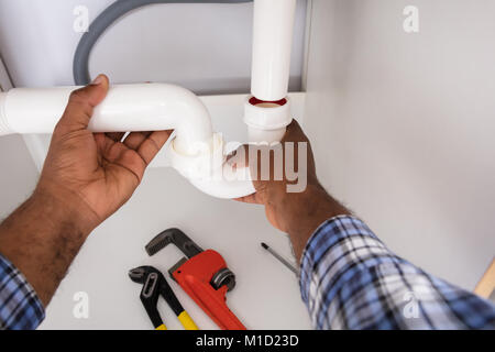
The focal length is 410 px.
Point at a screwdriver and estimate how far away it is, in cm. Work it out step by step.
Pixel: (279, 257)
Edges: (262, 243), (297, 273)
Span in pixels = √((297 - 262)² + (273 - 243)²) = 46 px
Physical span ≈ 5.3 cm
Distance from the camera = focal length × physical span / span in pixels = 410 × 5.3 / 46 = 47.2 cm
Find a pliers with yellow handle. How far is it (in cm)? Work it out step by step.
Pixel: (153, 295)
Edges: (136, 267), (186, 329)
Span in pixels = √((186 - 136)² + (329 - 267)²) = 80 px
Physical span ≈ 8.4 cm
Distance from the camera = focal length × physical span / span in pixels = 410 × 8.4 / 80 = 43.0 cm
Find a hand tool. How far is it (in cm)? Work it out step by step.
Pixel: (200, 276)
Edges: (165, 230), (242, 329)
Span in pixels = √((242 - 165)² + (329 - 230)²) = 125 px
Physical span ≈ 13.4 cm
Distance from the camera = focal length × physical span / span in pixels = 410 × 13.4 / 125 = 44.0 cm
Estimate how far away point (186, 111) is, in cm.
38.2
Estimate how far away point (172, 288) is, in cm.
44.3
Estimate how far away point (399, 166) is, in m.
0.370
